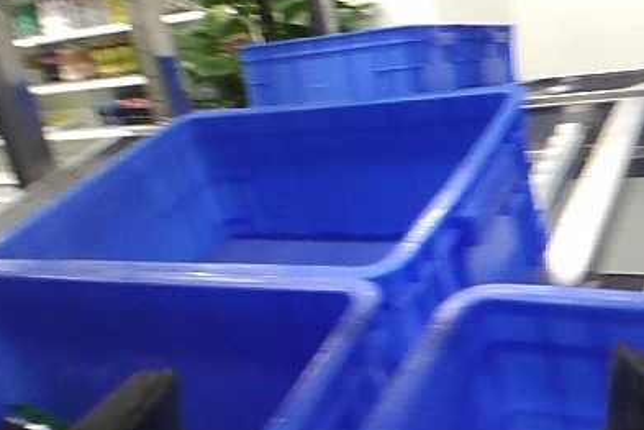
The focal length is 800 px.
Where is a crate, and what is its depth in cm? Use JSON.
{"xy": [384, 63], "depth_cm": 145.3}
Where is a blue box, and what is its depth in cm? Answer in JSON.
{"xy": [405, 194], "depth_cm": 80.9}
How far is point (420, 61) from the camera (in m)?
1.442
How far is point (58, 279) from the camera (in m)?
0.623
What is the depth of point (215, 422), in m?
0.606
